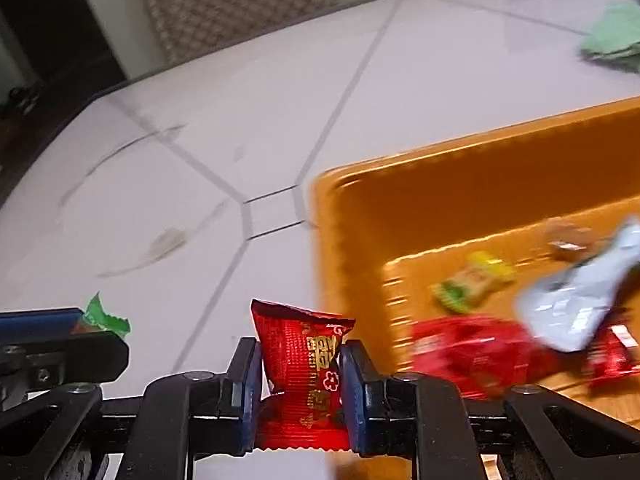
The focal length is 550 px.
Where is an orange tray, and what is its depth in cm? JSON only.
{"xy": [400, 222], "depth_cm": 35.1}
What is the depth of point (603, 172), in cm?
32.6
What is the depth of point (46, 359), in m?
0.149
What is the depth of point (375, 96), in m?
0.521
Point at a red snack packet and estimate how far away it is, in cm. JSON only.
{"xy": [299, 341], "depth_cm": 14.1}
